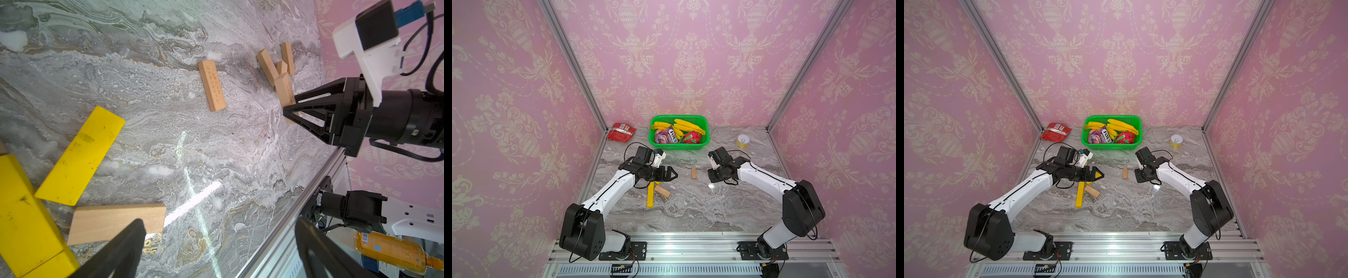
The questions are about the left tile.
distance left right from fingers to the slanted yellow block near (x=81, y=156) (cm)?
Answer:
Left by 13.5 centimeters
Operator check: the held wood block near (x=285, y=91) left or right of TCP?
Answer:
Right
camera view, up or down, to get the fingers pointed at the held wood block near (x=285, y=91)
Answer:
Up
